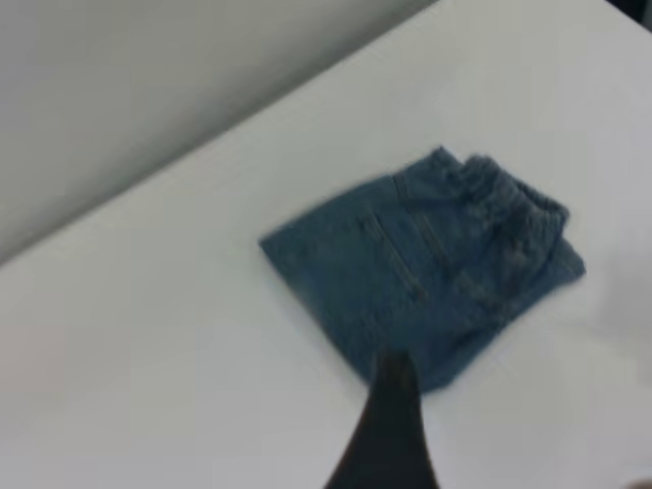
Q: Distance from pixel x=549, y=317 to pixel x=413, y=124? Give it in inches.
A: roughly 12 inches
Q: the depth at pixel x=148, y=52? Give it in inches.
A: roughly 26 inches
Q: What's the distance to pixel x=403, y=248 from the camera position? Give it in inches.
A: roughly 26 inches
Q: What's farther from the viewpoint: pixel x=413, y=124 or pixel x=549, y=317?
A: pixel x=413, y=124
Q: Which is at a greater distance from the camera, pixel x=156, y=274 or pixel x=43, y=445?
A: pixel x=156, y=274
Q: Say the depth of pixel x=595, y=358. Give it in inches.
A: roughly 24 inches
